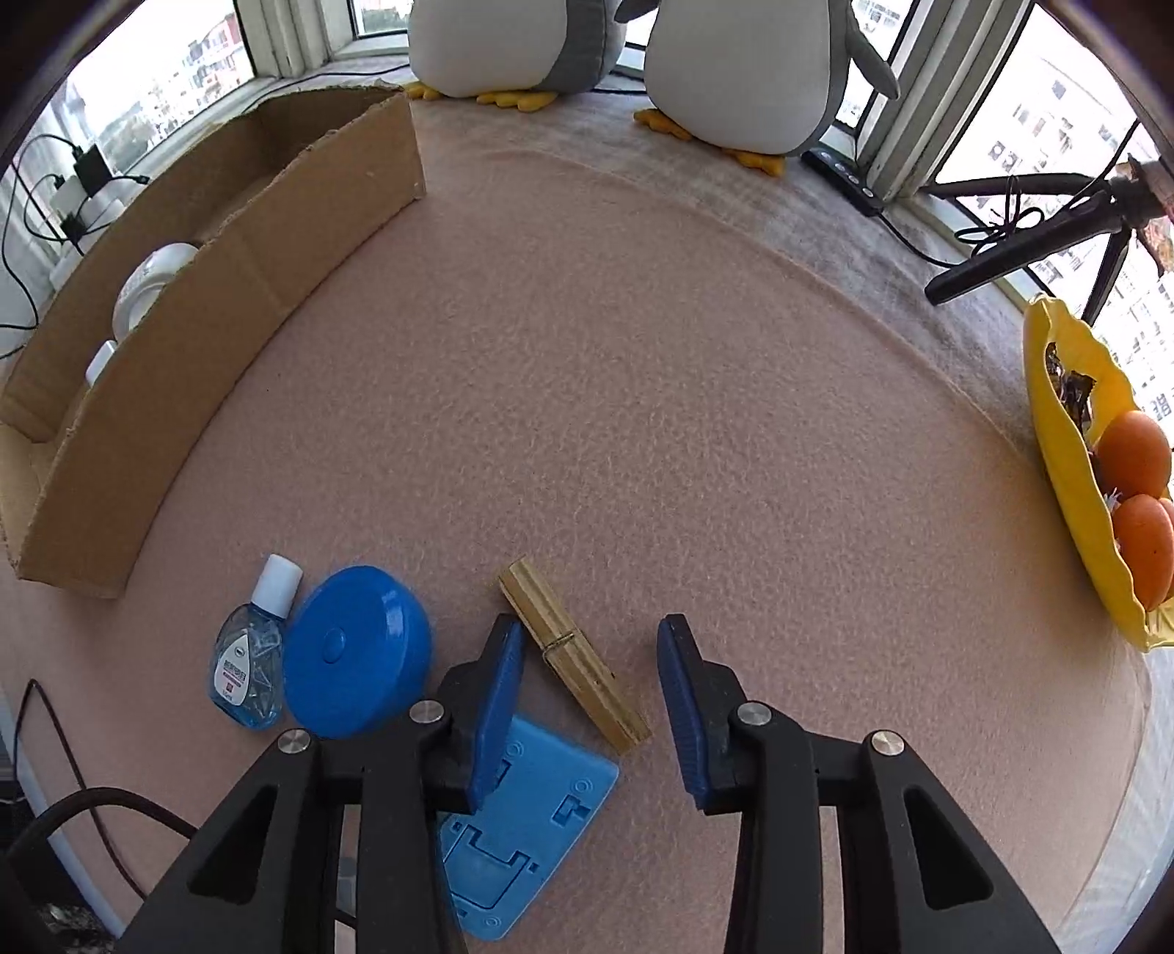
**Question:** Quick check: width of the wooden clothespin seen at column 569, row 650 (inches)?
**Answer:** 0.5

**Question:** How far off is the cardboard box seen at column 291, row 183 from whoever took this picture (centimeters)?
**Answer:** 10.6

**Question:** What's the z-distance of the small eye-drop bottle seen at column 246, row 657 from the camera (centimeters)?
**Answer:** 10.1

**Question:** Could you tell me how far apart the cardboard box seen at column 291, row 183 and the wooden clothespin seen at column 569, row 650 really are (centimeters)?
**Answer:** 18.9

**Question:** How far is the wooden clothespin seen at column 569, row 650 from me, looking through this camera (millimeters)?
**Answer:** 117

